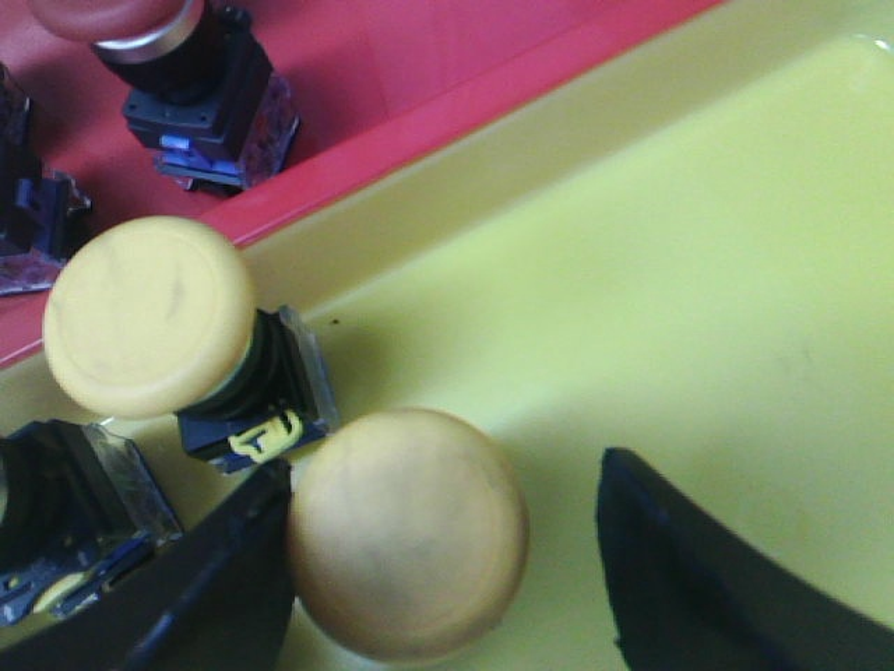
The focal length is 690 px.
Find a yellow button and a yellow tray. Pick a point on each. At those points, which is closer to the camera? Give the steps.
Yellow button: pixel (150, 308), depth ≈ 12.3 cm
Yellow tray: pixel (644, 264), depth ≈ 19.9 cm
Comparison: 12.3 < 19.9
Closer: yellow button
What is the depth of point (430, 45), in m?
0.231
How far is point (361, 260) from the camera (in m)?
0.199
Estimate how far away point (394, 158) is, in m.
0.182
